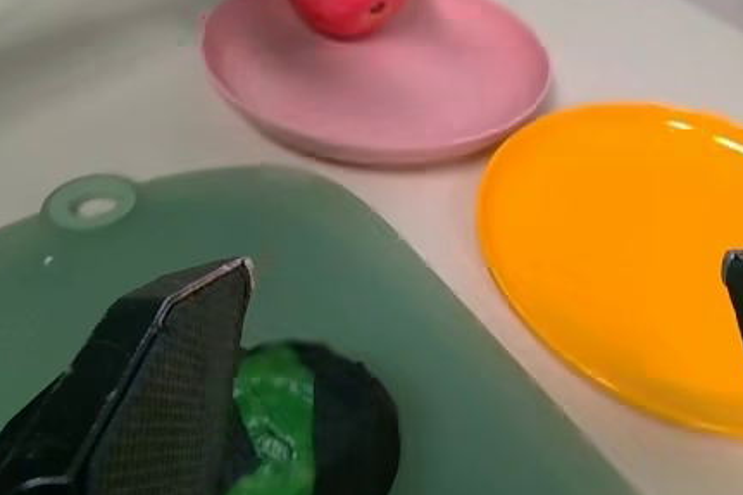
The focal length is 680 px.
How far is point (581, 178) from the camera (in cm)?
35.5
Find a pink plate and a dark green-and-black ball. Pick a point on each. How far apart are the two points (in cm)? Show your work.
Pink plate: pixel (450, 76), depth ~ 41.8 cm
Dark green-and-black ball: pixel (312, 463), depth ~ 17.5 cm
Difference in the image plane ~ 16.4 cm
Depth difference = 41.8 - 17.5 = 24.3 cm
Total distance = sqrt(difference in the image plane**2 + depth difference**2) = sqrt(16.4**2 + 24.3**2) = 29.3 cm
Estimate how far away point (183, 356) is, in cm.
7.5
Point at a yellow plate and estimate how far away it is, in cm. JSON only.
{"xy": [616, 206], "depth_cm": 34.5}
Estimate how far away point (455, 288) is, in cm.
29.5
